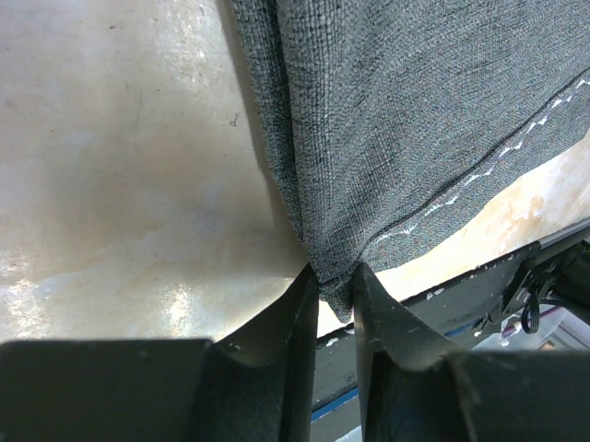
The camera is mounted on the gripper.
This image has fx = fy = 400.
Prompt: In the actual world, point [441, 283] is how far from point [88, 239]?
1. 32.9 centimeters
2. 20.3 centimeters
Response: 2

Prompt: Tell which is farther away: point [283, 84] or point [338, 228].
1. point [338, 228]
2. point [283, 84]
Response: 1

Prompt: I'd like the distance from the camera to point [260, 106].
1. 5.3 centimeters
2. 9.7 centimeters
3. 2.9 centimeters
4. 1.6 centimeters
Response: 2

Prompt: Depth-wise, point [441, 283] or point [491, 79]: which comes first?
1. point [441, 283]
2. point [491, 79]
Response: 2

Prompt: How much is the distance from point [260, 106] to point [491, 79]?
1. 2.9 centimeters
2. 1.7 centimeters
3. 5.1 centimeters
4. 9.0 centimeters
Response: 4

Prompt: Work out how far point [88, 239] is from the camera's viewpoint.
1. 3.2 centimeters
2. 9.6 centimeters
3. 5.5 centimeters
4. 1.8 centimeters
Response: 2

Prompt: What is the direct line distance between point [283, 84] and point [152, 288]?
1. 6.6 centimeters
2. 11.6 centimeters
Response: 1

